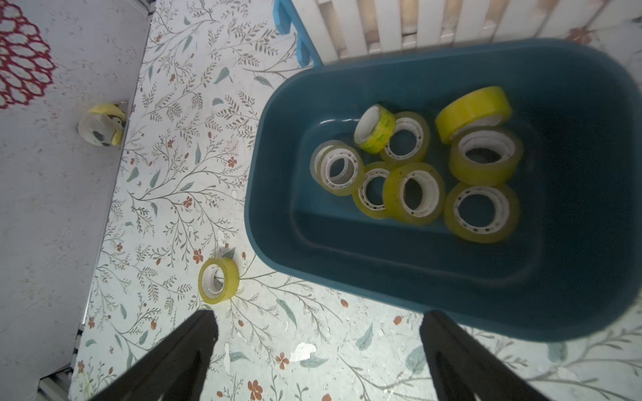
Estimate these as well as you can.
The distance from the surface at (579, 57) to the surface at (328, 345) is 27 centimetres.
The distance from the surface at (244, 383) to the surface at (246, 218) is 19 centimetres.
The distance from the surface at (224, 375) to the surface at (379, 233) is 24 centimetres.
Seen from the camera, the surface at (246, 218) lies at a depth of 20 centimetres.
